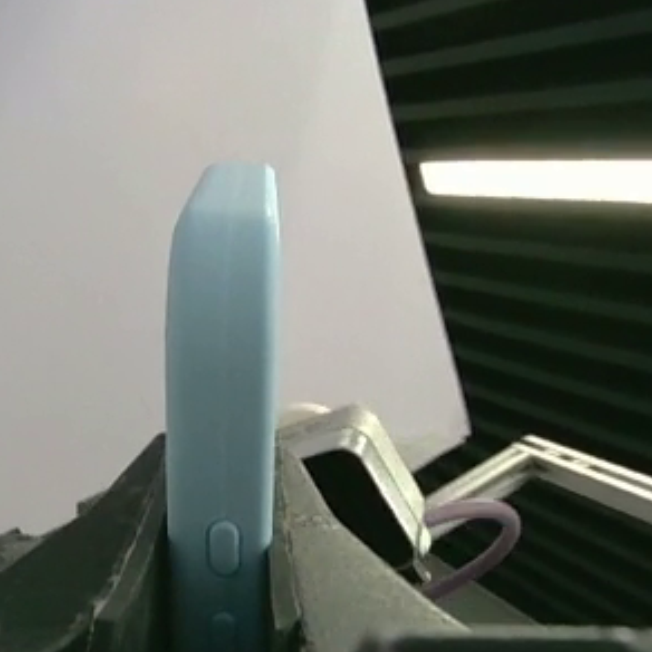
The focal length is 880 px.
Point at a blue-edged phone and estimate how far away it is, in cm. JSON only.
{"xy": [224, 275], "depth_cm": 9.5}
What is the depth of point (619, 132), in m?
2.282
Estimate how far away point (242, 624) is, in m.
0.099
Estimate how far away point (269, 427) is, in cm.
9.7
